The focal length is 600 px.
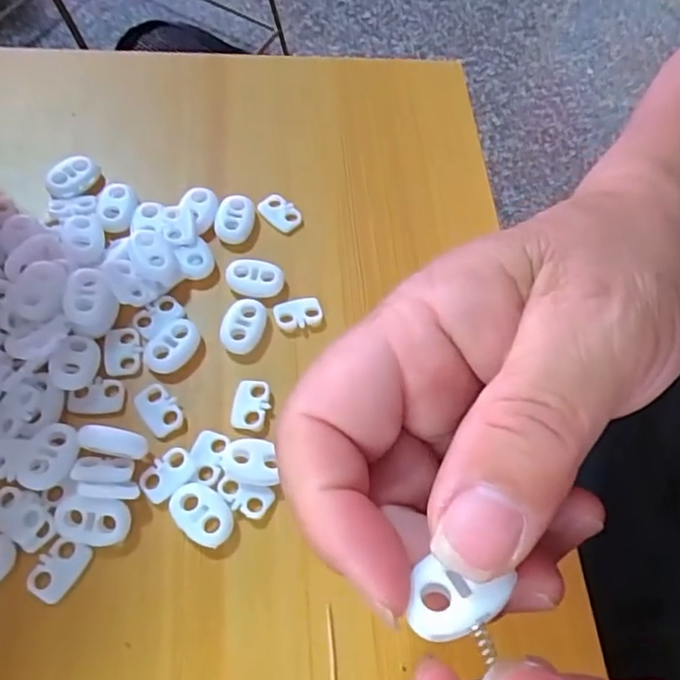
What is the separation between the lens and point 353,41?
3.749ft

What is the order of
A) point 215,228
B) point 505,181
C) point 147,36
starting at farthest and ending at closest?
1. point 505,181
2. point 147,36
3. point 215,228

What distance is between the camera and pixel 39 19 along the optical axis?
1.126 metres

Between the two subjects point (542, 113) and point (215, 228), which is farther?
point (542, 113)

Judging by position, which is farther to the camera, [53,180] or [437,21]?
[437,21]

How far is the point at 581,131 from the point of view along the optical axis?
1.061m

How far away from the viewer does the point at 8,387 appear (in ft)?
0.663

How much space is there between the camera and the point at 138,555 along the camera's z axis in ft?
0.623

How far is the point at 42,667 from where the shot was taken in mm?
173

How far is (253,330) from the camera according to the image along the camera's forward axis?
8.73 inches

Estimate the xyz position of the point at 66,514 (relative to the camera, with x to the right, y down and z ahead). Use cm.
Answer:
(-8.4, 5.4, 18.6)

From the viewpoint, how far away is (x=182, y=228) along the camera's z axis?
0.236 metres

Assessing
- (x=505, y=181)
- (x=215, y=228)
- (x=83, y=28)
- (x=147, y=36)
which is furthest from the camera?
(x=83, y=28)

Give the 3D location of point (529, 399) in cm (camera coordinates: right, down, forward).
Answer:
(3.5, 1.1, 11.0)

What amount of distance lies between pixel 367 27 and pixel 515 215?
1.682ft

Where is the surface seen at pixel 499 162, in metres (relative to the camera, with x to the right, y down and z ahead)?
(0.272, -0.304, 1.008)

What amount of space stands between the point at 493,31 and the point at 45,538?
1266 mm

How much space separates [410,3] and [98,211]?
119.3 centimetres

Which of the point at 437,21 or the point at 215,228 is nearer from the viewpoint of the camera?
the point at 215,228

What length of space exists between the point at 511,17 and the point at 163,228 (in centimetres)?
122.8

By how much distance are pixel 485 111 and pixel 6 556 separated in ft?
3.501

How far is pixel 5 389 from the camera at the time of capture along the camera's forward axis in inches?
7.95

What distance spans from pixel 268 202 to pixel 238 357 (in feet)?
0.237
